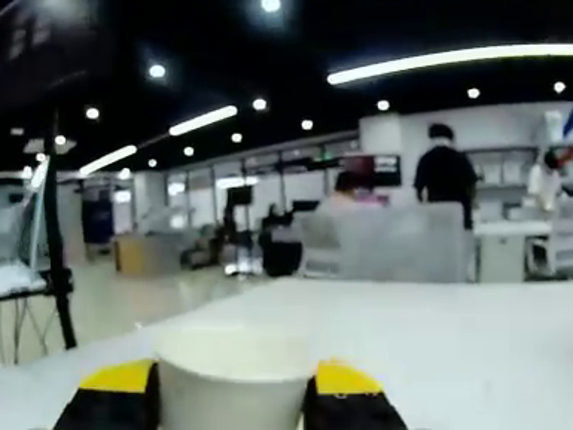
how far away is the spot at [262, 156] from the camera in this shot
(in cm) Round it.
568 centimeters
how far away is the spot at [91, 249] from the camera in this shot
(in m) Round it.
5.10 meters
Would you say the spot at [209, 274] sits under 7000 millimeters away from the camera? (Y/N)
Y
